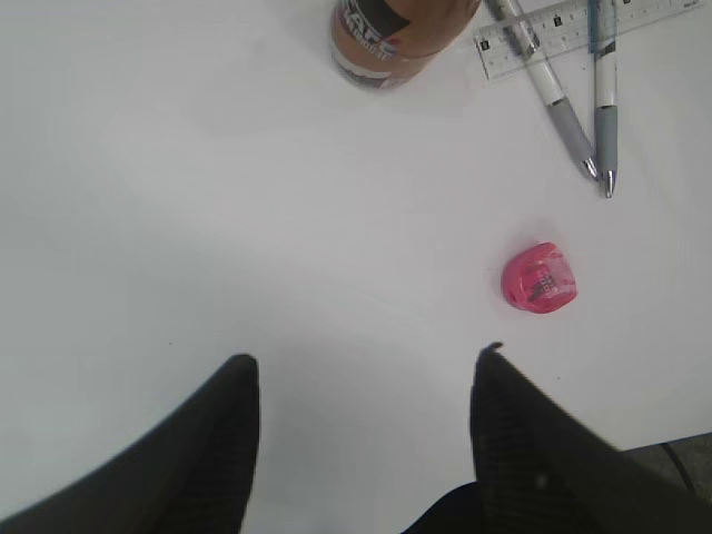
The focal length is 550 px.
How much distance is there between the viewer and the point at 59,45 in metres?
0.278

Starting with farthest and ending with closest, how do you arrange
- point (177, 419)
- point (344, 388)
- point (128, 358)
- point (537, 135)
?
point (537, 135)
point (344, 388)
point (128, 358)
point (177, 419)

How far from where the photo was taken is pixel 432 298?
0.325 m

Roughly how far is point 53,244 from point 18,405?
83mm

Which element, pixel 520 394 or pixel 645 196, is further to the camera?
pixel 645 196

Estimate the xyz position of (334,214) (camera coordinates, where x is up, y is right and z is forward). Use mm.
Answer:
(20, -13, 311)

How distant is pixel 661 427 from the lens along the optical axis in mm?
363

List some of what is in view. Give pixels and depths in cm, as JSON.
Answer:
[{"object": "ruler", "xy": [562, 25], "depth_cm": 33.3}, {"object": "coffee", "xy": [389, 33], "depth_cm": 24.1}, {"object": "pink pencil sharpener", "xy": [540, 279], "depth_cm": 32.2}]

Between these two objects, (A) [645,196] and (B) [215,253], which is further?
(A) [645,196]

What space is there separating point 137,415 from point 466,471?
0.632ft

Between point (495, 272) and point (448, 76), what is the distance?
0.120 meters

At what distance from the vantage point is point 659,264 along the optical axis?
0.360 m

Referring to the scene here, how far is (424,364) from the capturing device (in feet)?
1.067

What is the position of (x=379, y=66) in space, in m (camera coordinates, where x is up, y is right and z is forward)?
(0.091, 0.011, 0.274)

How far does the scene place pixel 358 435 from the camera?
1.040 ft

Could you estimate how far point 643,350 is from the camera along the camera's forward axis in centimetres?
35.9

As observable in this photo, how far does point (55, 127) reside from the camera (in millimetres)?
278

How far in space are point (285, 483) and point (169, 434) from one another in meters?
0.246
